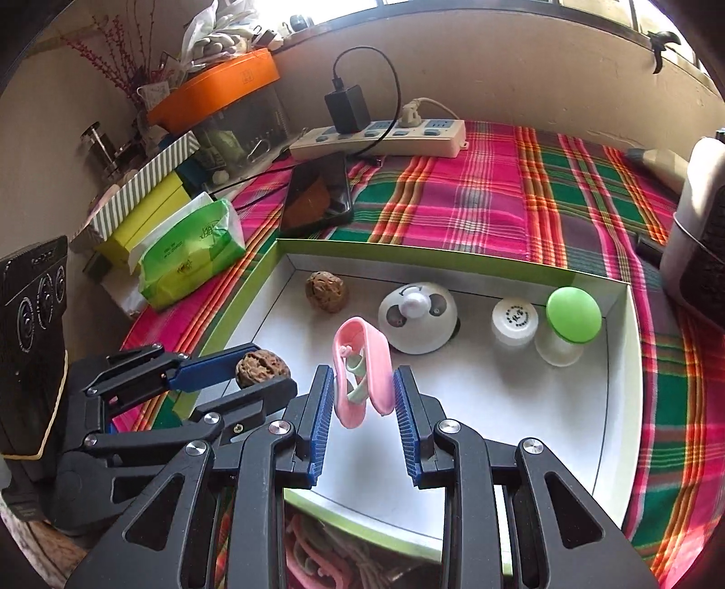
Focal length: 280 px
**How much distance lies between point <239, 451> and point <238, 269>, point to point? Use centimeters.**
22 centimeters

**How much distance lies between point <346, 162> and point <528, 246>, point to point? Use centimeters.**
25 centimeters

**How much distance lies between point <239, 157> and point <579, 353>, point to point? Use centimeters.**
54 centimeters

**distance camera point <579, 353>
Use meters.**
0.12 meters

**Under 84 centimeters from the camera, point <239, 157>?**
yes

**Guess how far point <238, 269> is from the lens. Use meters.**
0.25 meters

